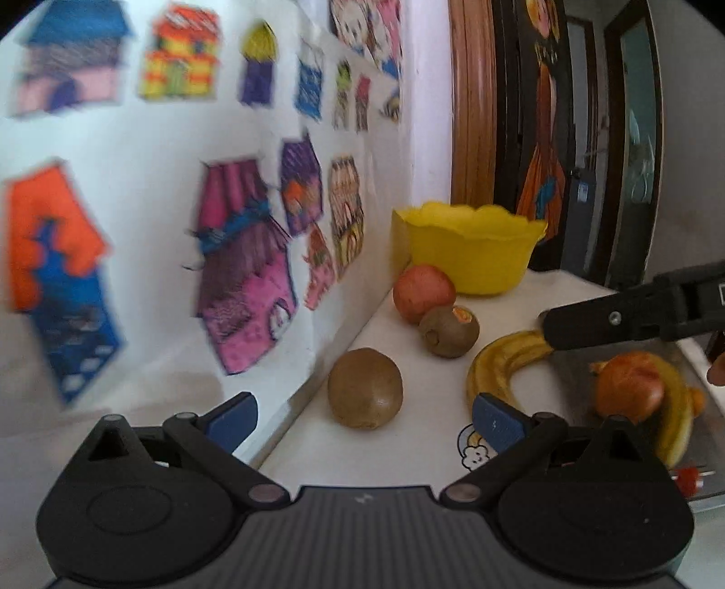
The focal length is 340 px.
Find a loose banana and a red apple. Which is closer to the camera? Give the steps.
Loose banana: pixel (503, 365), depth ≈ 26.5 cm
Red apple: pixel (422, 295), depth ≈ 34.6 cm
Comparison: 26.5 < 34.6
Closer to the camera: loose banana
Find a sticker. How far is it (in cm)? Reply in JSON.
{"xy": [476, 456], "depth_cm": 21.4}
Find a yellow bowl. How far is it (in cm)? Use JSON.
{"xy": [471, 254], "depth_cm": 38.9}
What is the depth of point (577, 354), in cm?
31.7
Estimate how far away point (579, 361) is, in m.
0.303
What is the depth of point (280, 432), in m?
0.232
